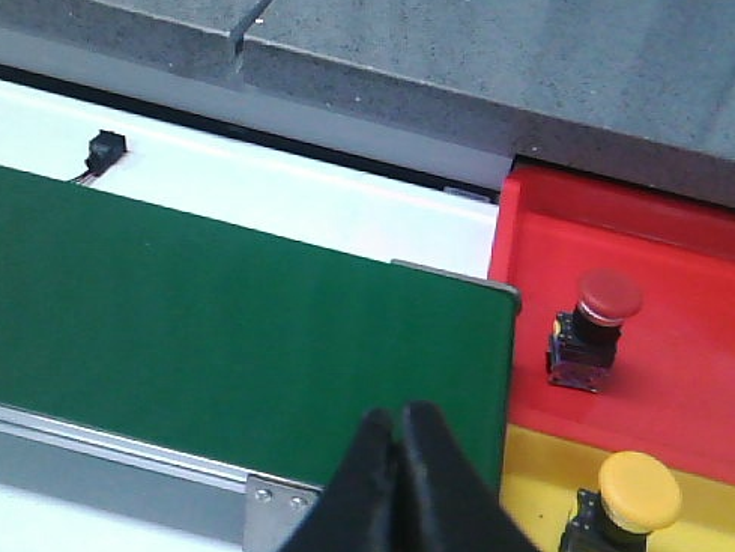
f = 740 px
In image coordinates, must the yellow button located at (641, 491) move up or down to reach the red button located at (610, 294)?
up
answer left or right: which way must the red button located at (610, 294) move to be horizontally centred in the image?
left
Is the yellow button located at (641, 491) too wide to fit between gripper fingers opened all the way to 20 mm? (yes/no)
Yes.
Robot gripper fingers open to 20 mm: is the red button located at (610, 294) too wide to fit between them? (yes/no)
Yes.
